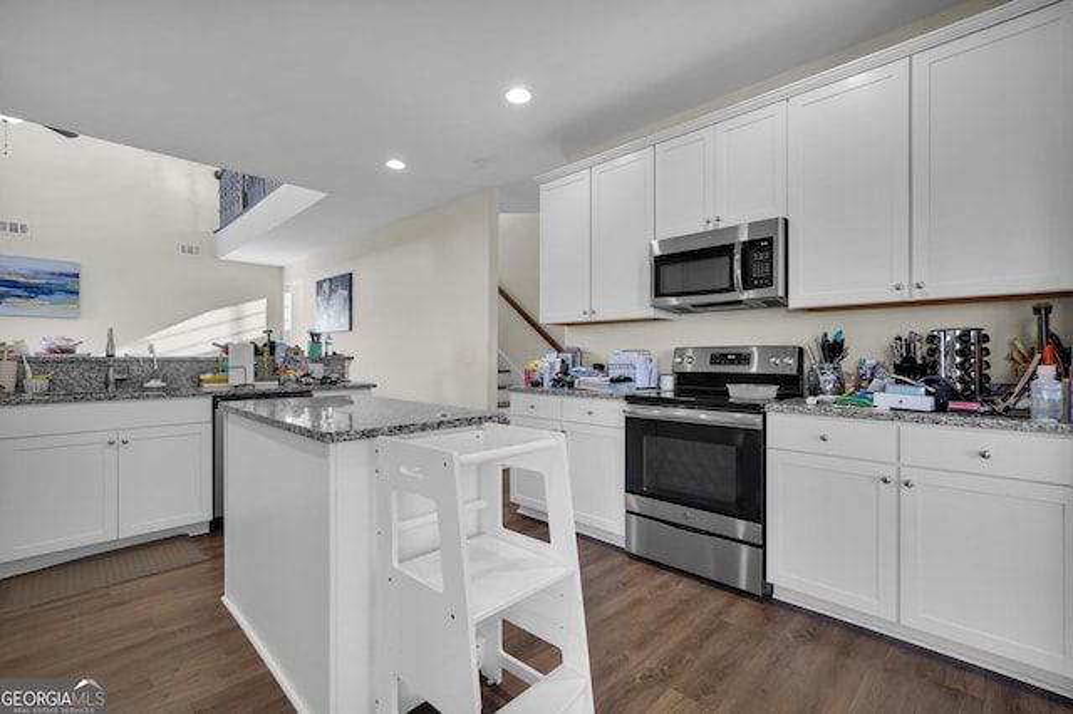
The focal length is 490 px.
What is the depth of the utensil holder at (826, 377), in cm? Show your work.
Opposite edges: (807, 378), (844, 378)
Actual size: about 18.0 cm
Size in pixels = 844 - 807 = 37 px
Distance from the camera = focal length * actual size / size in pixels = 490 * 18.0 / 37 = 238.4 cm
